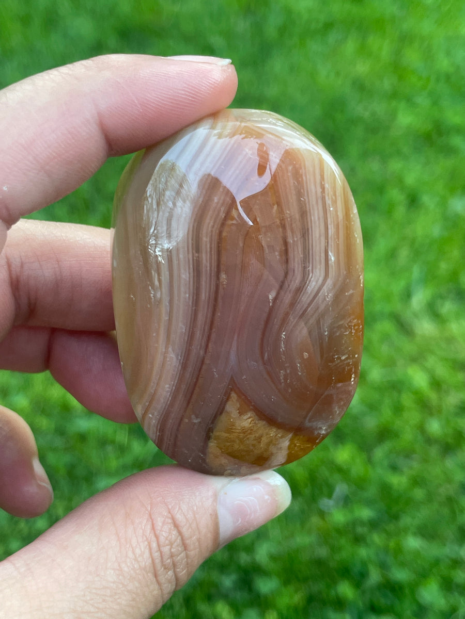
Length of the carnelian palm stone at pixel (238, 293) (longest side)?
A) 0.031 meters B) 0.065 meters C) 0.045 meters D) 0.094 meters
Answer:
B
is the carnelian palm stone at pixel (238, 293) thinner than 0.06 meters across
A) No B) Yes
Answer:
B
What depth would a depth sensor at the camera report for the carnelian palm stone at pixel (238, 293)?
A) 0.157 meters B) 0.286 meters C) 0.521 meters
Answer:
A
